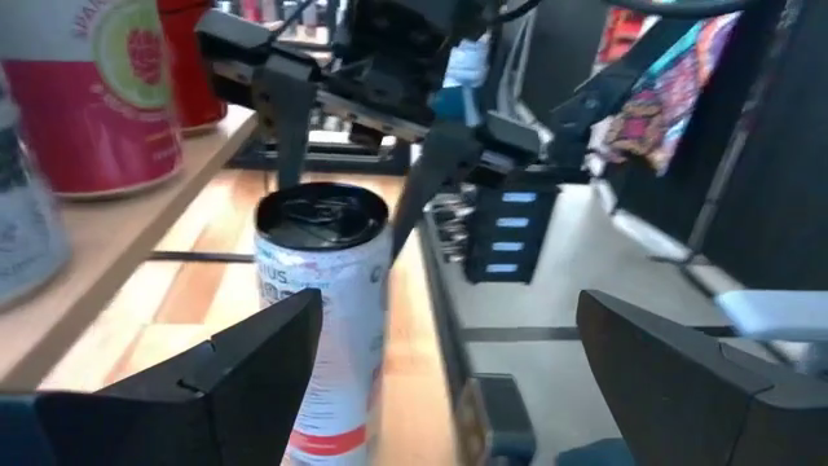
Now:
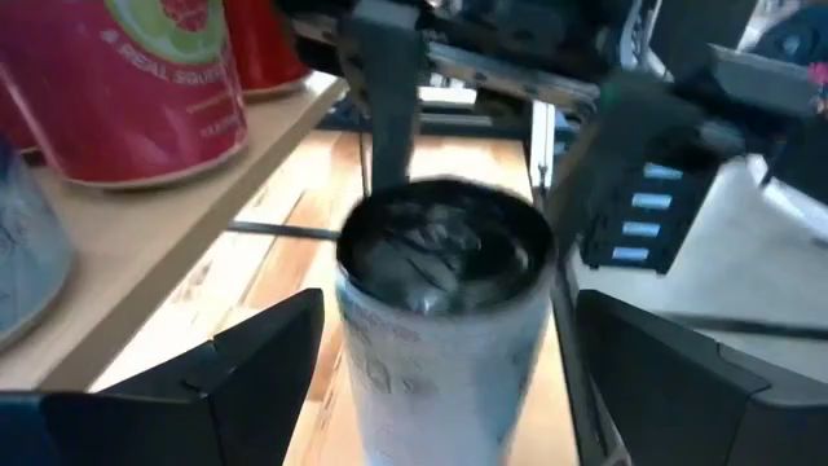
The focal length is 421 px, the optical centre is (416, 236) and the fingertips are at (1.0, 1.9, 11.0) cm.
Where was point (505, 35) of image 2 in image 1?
[369, 91]
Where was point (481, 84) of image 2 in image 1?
[354, 121]
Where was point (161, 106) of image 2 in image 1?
[121, 136]
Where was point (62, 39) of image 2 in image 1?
[61, 88]
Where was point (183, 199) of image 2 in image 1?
[137, 207]
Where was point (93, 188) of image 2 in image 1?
[66, 197]
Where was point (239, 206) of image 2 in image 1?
[176, 219]
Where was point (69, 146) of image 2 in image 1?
[52, 163]
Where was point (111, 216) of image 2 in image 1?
[86, 217]
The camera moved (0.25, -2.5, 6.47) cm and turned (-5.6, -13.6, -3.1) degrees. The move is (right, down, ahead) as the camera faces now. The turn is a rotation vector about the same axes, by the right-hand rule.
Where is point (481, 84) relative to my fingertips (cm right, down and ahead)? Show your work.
Match in image 1: (354, 121)
Lens distortion: small, but the parallax is too slight for a reliable depth
Depth ≈ 16.3 cm
Right of the camera = (x − centre x) × depth ÷ focal length = (481 − 416) × 16.3 ÷ 421 = 2.5 cm
Down from the camera = (y − centre y) × depth ÷ focal length = (84 − 236) × 16.3 ÷ 421 = -5.9 cm
From the fingertips = (right, down, depth) − fingertips = (2.5, -5.9, 16.3) − (1.0, 1.9, 11.0) = (1.5, -7.8, 5.3) cm
If I closed now, would that point be between the fingertips? no
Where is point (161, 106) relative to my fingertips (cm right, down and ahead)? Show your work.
Match in image 1: (121, 136)
Lens distortion: small
With the camera's turn undone = (121, 136) rotated by (5.6, 13.6, 3.1) degrees = (251, 94)
Shift in x = 251 − 161 = 90 px
Pixels from centre = 251 − 416 = -165 px
Depth = (focal length × move right − pixels from centre × move ahead) ÷ shift = (421 × 0.25 − (-165) × 6.47) ÷ 90 = (105.25 − (-1067.55)) ÷ 90 = 1172.8 ÷ 90 = 13.0 cm
Right of the camera ≈ -8.0 cm
Down from the camera ≈ -4.1 cm
From the fingertips = (right, down, depth) − fingertips = (-8.0, -4.1, 13.0) − (1.0, 1.9, 11.0) = (-9.0, -6.0, 2.0) cm
If I closed now, would that point be between the fingertips? no
